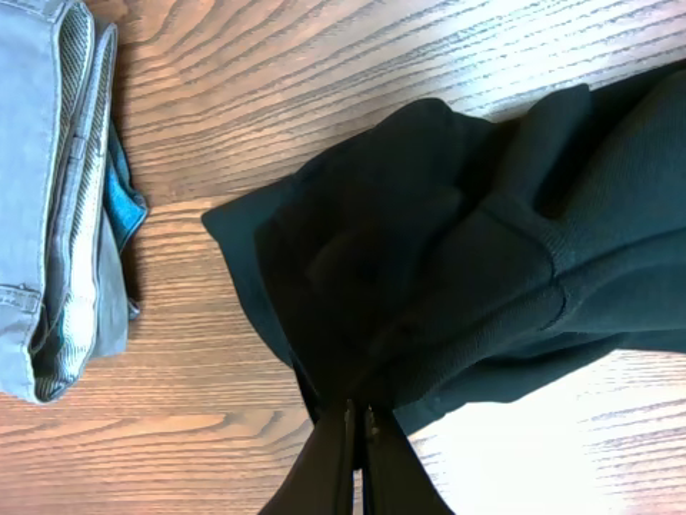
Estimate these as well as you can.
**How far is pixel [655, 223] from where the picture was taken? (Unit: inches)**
8.1 in

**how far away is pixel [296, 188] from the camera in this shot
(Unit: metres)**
0.281 m

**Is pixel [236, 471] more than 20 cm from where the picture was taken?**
Yes

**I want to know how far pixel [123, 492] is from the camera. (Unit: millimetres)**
399 mm

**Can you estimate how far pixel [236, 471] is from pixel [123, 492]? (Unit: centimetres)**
11.1 cm

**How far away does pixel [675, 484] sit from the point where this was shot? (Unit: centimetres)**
30.6 cm

